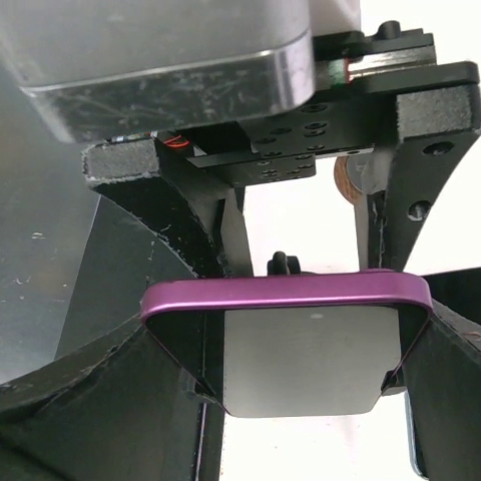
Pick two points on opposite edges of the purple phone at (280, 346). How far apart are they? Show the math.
Actual size ~ 6.4 cm
Endpoints: (168, 352), (416, 339)
Size in the image = sqrt((416 - 168)**2 + (352 - 339)**2) = 248 px
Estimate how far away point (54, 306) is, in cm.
38.5
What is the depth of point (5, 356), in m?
0.366
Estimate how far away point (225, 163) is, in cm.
16.0
